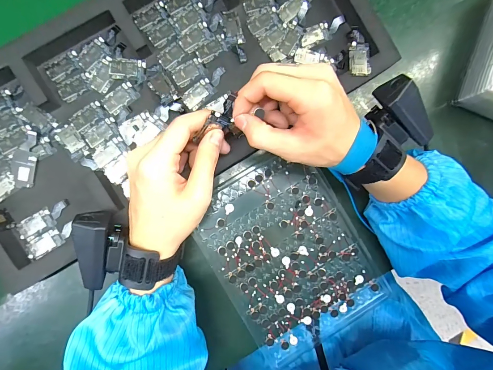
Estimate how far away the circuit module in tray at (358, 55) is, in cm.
30.0
